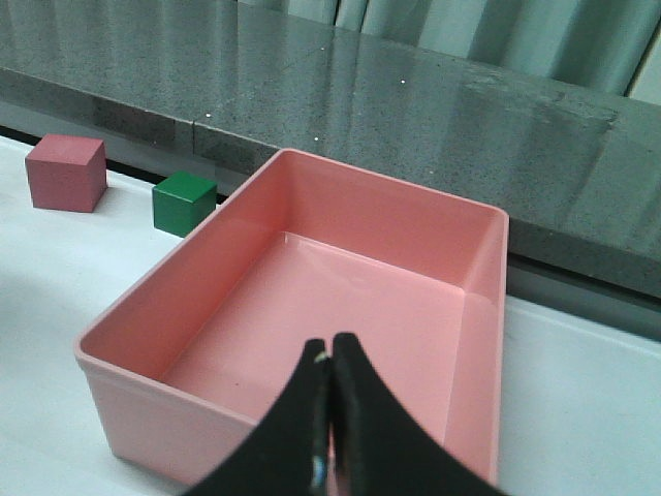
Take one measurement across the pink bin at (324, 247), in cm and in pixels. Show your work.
True size ≈ 26.2 cm
Opposite edges: (107, 310), (502, 328)
Size in the image = √((502 − 107)² + (328 − 310)²) = 395 px
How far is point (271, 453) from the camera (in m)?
0.070
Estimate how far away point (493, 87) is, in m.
0.909
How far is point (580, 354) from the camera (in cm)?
49.6
